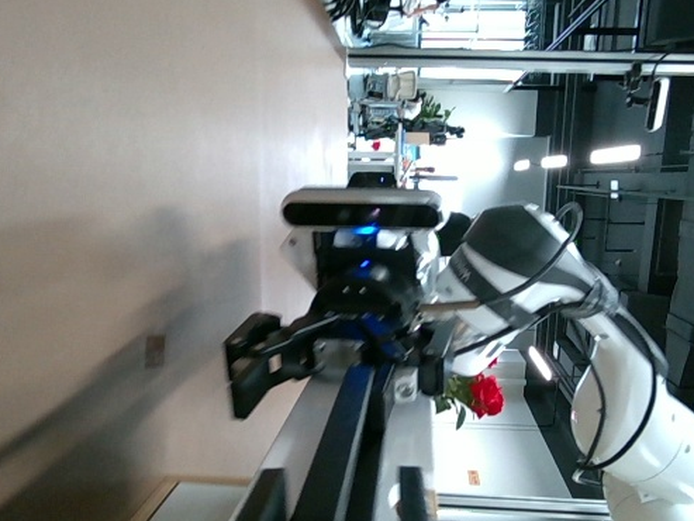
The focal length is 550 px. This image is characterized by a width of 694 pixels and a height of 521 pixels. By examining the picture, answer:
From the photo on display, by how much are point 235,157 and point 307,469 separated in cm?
44.7

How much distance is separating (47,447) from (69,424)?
2.0cm

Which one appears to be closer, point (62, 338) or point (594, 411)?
point (62, 338)

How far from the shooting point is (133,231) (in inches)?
14.60

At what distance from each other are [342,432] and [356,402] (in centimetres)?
2.3

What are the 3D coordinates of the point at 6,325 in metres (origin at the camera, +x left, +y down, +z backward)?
(0.158, 0.031, -0.260)

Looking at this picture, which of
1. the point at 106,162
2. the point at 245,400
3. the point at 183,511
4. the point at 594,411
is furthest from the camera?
the point at 594,411

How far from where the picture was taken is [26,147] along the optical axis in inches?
10.75

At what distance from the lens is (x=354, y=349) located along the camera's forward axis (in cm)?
26.9

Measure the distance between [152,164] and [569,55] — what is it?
3.862ft

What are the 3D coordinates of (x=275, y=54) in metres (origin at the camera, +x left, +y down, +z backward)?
(0.092, -0.267, -0.728)

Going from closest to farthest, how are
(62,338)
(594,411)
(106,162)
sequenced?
1. (62,338)
2. (106,162)
3. (594,411)

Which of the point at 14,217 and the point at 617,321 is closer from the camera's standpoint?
the point at 14,217

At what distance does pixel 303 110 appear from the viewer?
35.60 inches

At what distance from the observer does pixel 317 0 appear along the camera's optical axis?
39.64 inches

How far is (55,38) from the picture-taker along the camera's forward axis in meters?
0.295

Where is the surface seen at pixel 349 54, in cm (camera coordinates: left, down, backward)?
(-0.8, -49.4, -133.6)

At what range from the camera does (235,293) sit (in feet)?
1.916

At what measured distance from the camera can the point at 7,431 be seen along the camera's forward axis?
0.259 meters

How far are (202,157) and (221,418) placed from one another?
25.5 cm

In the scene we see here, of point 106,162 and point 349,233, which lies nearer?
point 349,233

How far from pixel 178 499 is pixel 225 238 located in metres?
0.253

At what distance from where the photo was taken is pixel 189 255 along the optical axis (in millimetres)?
462
